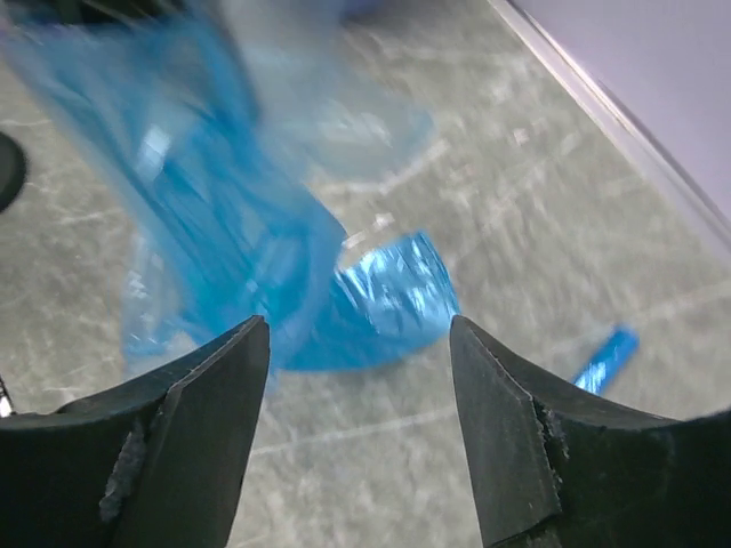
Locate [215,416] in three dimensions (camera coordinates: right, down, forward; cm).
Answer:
(-3.6, 3.3, 10.1)

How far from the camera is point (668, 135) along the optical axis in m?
0.519

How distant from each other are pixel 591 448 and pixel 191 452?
7.3 centimetres

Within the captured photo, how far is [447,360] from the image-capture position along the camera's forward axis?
0.461 meters

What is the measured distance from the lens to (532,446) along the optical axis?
0.237 ft

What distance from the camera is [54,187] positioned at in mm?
505

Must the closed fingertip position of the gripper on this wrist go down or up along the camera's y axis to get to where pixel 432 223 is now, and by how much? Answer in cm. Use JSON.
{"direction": "up", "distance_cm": 7.2}

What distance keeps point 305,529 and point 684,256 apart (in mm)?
491

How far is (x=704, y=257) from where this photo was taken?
0.495m

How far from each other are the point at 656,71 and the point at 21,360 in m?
0.740

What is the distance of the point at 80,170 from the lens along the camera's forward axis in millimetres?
511

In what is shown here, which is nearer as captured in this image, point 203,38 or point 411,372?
point 203,38

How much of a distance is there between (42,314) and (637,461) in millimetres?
565

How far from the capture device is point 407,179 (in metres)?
0.514

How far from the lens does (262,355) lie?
0.141 meters

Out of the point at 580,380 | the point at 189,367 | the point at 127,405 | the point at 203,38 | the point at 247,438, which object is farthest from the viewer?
the point at 580,380

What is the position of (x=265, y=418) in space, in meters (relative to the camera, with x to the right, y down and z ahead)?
(-0.107, 0.145, 0.444)

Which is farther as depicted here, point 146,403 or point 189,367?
point 189,367

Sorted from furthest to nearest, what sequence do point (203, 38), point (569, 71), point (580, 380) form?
point (569, 71) > point (580, 380) > point (203, 38)

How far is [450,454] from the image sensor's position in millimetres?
437

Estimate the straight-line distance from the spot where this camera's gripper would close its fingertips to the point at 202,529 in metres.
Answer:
0.073

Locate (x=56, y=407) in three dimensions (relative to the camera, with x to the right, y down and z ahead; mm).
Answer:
(-317, 135, 444)

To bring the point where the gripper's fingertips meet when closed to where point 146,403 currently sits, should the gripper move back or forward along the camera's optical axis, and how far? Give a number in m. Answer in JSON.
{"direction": "back", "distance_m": 0.073}

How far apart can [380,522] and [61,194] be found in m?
0.491

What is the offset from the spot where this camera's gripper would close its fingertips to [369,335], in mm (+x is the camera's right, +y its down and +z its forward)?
(1, 47, 312)

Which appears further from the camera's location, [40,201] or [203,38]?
[40,201]

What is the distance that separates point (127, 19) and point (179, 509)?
0.176m
